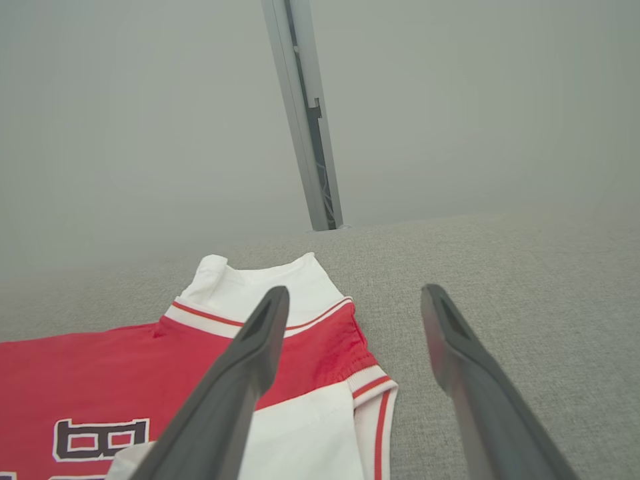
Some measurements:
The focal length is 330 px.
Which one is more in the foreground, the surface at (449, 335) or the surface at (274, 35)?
the surface at (449, 335)
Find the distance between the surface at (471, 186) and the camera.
about 643 millimetres
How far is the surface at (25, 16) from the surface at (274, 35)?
about 445 millimetres
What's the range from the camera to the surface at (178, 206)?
about 739 millimetres
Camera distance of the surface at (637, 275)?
about 241 millimetres
